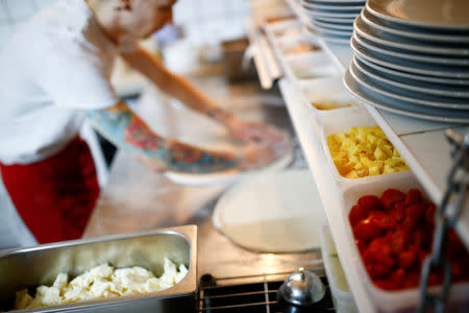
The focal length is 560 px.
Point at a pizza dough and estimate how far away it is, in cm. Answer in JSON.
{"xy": [232, 172], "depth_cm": 147.7}
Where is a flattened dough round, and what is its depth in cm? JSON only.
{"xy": [272, 213], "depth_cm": 130.8}
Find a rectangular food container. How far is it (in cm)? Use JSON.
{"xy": [344, 125], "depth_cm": 101.7}
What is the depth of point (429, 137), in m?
0.787
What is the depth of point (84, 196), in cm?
164.0
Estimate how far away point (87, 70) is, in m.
1.228
